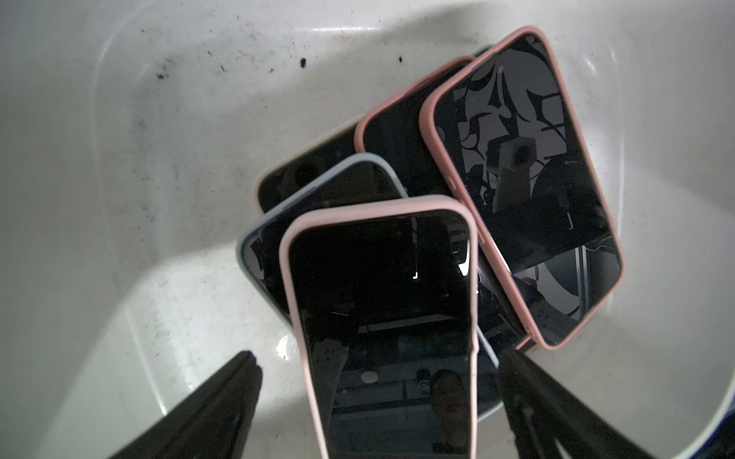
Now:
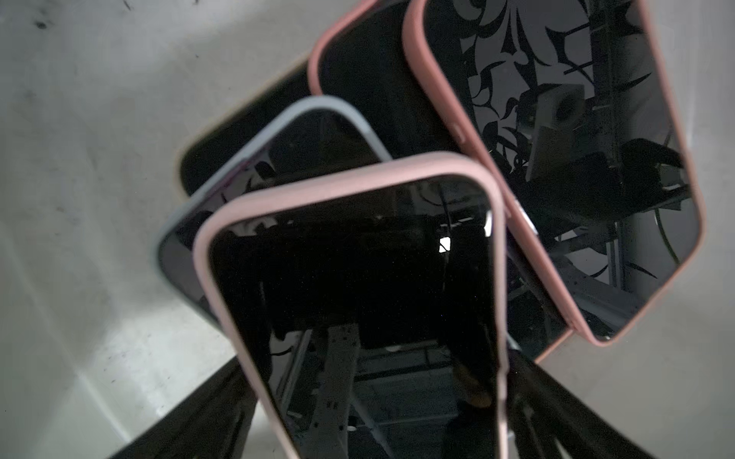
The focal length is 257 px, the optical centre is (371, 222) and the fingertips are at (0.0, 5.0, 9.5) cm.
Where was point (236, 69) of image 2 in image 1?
[292, 118]
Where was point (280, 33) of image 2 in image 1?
[327, 97]
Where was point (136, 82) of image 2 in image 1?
[219, 121]
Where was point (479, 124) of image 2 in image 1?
[466, 165]
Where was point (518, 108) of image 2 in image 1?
[487, 152]
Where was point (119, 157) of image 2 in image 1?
[195, 173]
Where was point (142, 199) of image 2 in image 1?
[207, 206]
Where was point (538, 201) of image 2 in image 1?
[502, 229]
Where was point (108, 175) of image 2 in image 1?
[185, 186]
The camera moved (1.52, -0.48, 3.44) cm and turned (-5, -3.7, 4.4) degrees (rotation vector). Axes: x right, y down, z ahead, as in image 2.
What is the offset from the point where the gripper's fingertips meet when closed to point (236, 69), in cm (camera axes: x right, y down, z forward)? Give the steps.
In image 1: (292, 118)
Lens distortion: small
Without the rotation = (292, 118) rotated by (5, 3.7, -4.4) degrees = (298, 99)
Parallax in x = 298 - 236 = 62 px
Pixels from centre = 298 - 371 = -73 px
Depth = (focal length × move right - pixels from centre × move ahead) / parallax = (257 × 1.52 - (-73) × 3.44) / 62 = (390.64 - (-251.12)) / 62 = 641.76 / 62 = 10.4 cm
Right of the camera ≈ -5.5 cm
Down from the camera ≈ -5.8 cm
From the fingertips = (right, down, depth) - fingertips = (-5.5, -5.8, 10.4) - (0.0, 5.0, 9.5) = (-5.5, -10.8, 0.9) cm
Between the fingers? no
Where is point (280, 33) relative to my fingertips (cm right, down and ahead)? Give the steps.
In image 1: (327, 97)
Lens distortion: small
Without the rotation = (327, 97) rotated by (5, 3.7, -4.4) degrees = (332, 73)
Parallax in x = 332 - 280 = 52 px
Pixels from centre = 332 - 371 = -39 px
Depth = (focal length × move right - pixels from centre × move ahead) / parallax = (257 × 1.52 - (-39) × 3.44) / 52 = (390.64 - (-134.16)) / 52 = 524.8 / 52 = 10.1 cm
Right of the camera ≈ -3.6 cm
Down from the camera ≈ -7.0 cm
From the fingertips = (right, down, depth) - fingertips = (-3.6, -7.0, 10.1) - (0.0, 5.0, 9.5) = (-3.6, -12.0, 0.6) cm
Between the fingers? no
